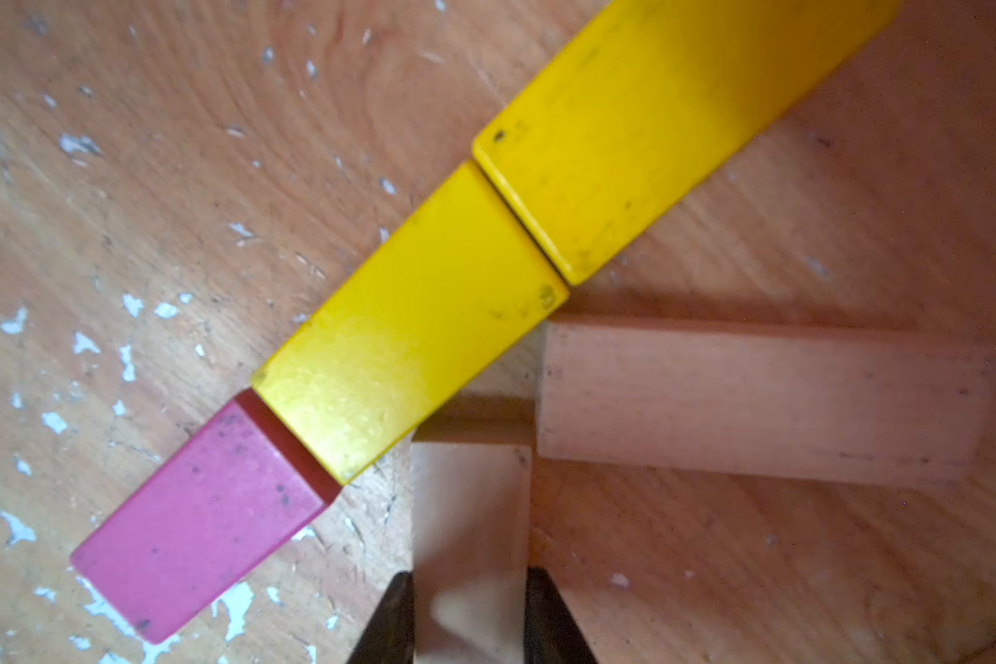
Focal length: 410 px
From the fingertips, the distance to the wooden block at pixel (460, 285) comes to 67 mm.
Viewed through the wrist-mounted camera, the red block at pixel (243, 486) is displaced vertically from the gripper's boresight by 28 mm up.
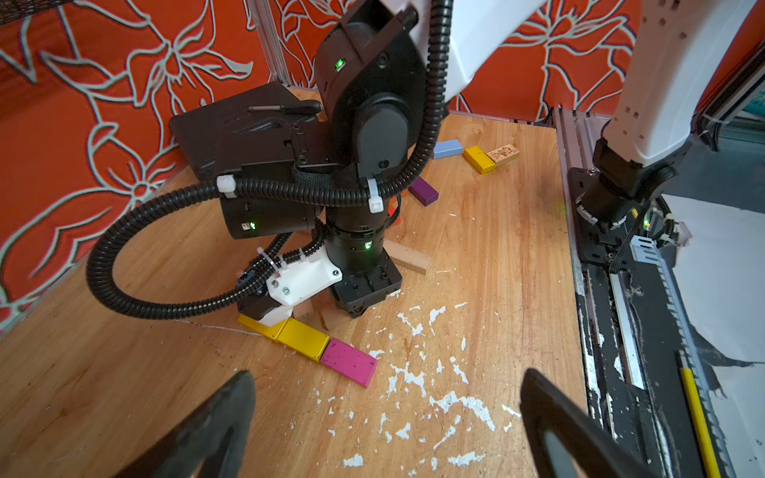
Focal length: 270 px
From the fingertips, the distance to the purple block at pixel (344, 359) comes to 240 mm.
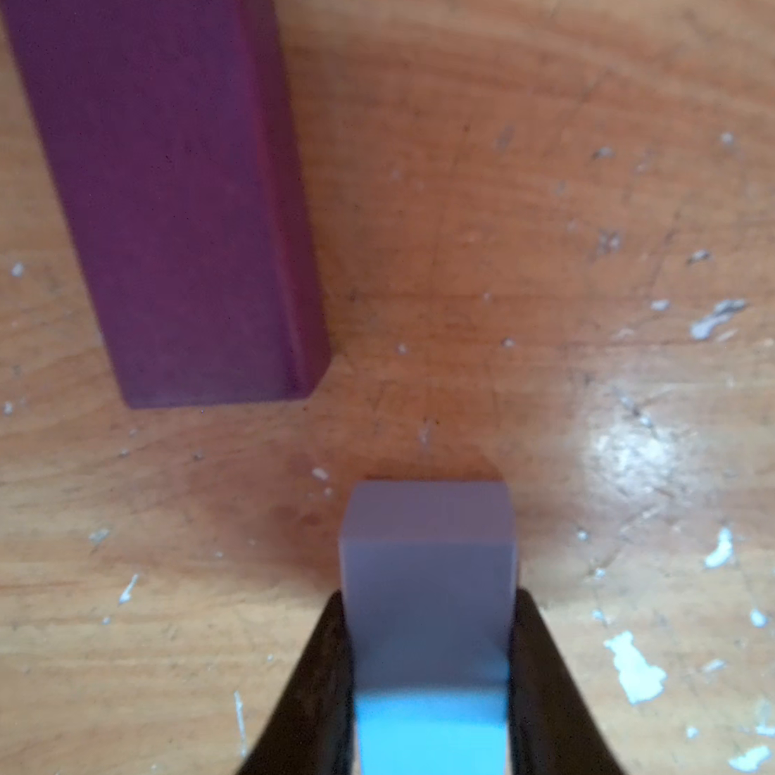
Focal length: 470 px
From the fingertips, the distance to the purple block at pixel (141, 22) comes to 101 mm.
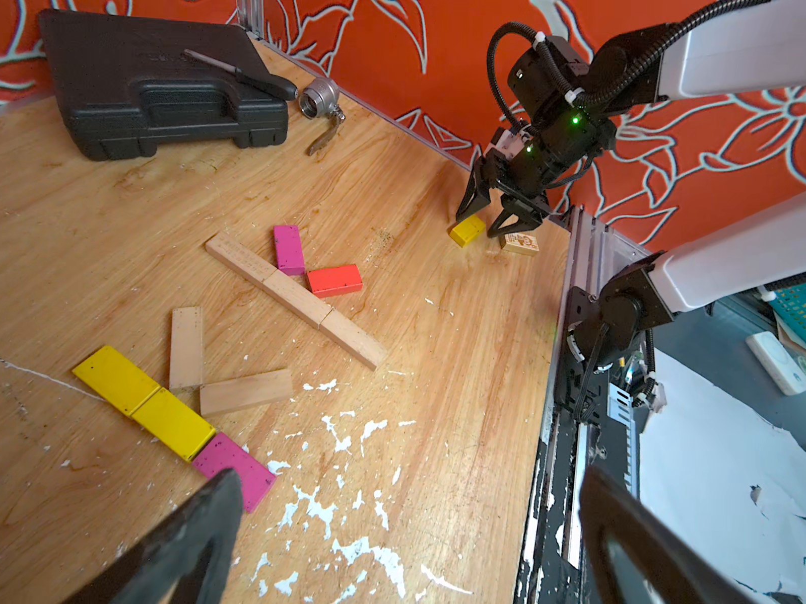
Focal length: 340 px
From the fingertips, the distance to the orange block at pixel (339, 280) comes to 322 mm.
